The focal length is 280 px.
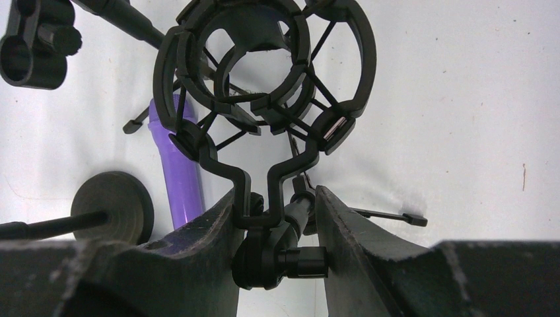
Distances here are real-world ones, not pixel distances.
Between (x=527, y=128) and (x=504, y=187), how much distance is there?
0.196 ft

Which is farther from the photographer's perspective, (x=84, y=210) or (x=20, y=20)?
(x=84, y=210)

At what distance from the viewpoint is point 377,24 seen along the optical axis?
29.8cm

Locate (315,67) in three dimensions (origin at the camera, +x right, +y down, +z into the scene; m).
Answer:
(0.037, -0.101, 0.310)

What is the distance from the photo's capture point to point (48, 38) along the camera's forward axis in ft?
0.501

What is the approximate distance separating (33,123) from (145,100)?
0.177 metres

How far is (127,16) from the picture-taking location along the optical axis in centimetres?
20.2

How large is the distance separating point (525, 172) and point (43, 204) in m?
0.564

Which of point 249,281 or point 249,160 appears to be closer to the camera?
point 249,281

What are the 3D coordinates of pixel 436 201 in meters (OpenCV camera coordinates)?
(0.154, 0.042, 0.281)

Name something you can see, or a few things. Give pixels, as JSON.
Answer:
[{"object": "ring", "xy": [264, 72]}]

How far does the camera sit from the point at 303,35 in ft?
0.374

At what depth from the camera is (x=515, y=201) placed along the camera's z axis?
267mm

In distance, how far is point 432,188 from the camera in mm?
282

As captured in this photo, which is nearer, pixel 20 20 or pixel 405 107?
pixel 20 20

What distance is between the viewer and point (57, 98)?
0.379 meters

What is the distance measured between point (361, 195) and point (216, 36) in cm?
24.6

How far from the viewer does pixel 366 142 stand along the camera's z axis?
0.974 feet
